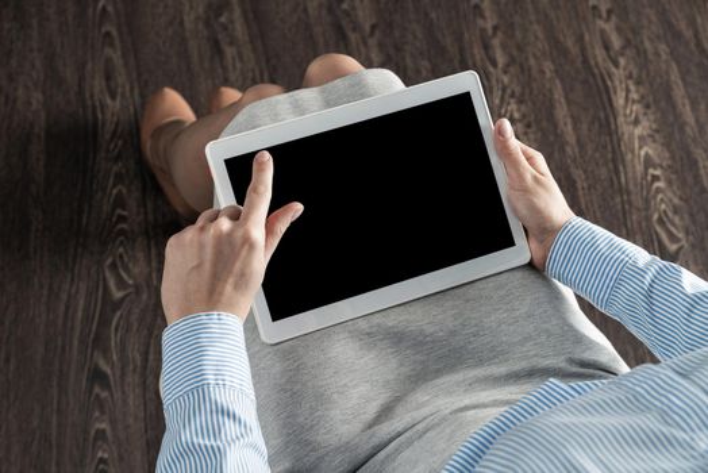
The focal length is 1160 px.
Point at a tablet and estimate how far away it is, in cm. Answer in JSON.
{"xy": [377, 204], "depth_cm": 102.5}
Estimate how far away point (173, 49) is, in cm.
147.1
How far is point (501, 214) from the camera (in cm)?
102.8
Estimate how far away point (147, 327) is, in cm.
136.9
